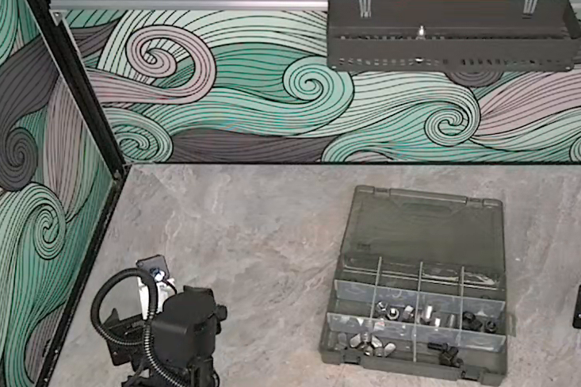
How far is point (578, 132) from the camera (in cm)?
122.5
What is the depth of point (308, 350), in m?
0.96
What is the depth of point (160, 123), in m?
1.19
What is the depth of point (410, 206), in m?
1.16
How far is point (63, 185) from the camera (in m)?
1.07
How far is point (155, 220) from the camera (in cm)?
114.9
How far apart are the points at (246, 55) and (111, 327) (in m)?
0.58
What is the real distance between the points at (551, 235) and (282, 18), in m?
0.65
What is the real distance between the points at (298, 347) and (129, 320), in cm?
32.7
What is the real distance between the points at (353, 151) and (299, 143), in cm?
12.0
